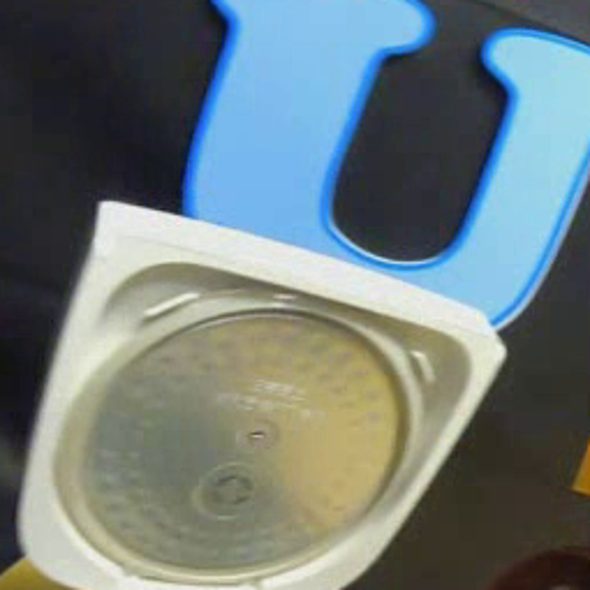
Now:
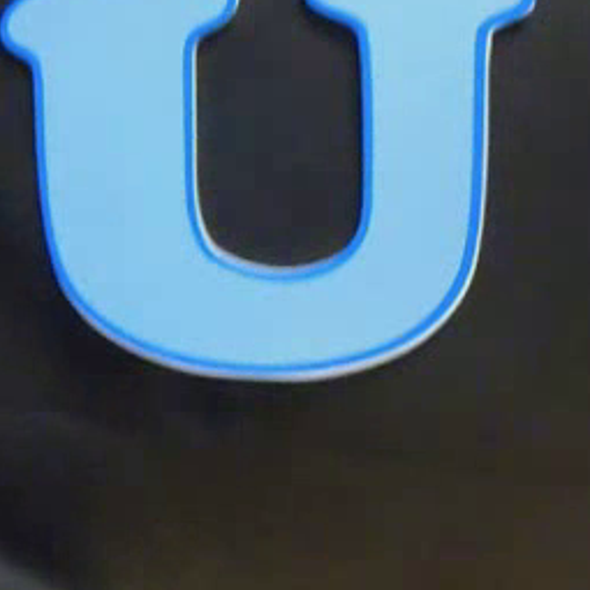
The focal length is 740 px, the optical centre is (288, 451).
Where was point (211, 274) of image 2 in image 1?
[321, 243]
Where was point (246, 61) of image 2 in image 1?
[412, 84]
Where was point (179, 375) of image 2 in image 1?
hidden
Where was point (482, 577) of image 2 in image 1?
[432, 543]
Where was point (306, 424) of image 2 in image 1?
hidden
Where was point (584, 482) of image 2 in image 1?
[542, 484]
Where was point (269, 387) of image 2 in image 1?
hidden
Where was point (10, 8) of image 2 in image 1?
out of view
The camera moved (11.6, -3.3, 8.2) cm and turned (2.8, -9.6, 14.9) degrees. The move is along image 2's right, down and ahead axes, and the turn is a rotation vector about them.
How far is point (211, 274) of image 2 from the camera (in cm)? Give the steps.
In image 1: (321, 243)
Lens distortion: too large to triangulate
Depth: about 45.6 cm
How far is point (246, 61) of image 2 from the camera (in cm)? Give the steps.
In image 1: (412, 84)
Lens distortion: too large to triangulate
Depth: about 38.4 cm
